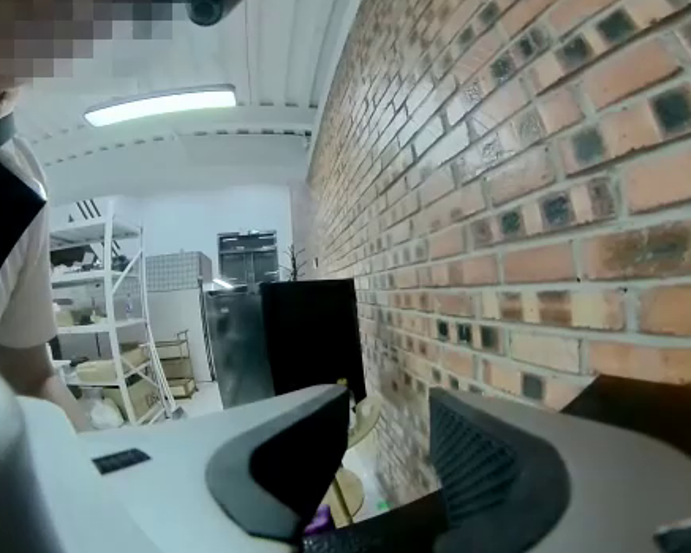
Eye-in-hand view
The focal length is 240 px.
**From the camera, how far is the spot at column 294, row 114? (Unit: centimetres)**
210.0 cm

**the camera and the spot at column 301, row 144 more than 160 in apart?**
No

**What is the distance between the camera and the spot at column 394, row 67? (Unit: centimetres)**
54.8 cm

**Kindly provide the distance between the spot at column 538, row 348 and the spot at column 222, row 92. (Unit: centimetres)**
204.6 cm

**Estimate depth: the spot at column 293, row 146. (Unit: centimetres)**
251.4 cm

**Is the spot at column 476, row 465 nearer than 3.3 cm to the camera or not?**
No

